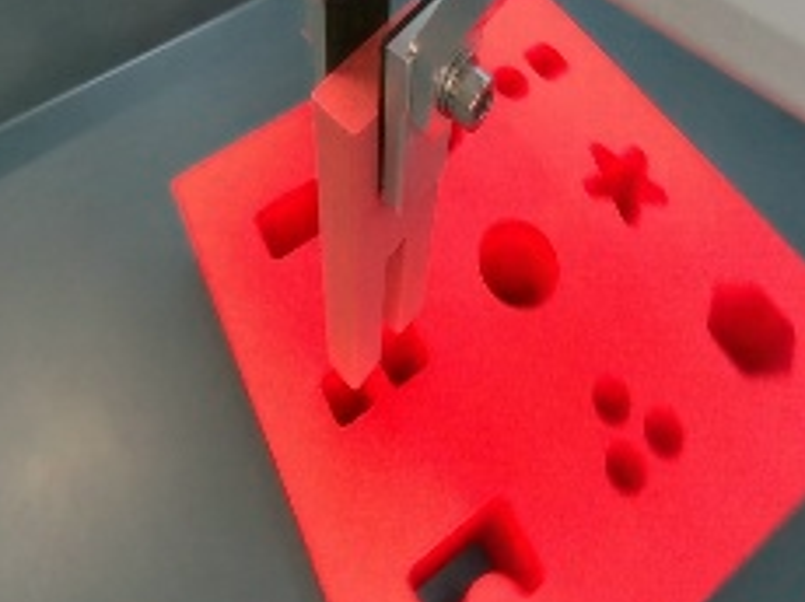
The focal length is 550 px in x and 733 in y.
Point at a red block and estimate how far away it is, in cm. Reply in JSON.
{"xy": [596, 411], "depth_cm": 22.1}
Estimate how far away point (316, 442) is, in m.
0.207
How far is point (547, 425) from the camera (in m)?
0.207
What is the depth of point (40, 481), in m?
0.252
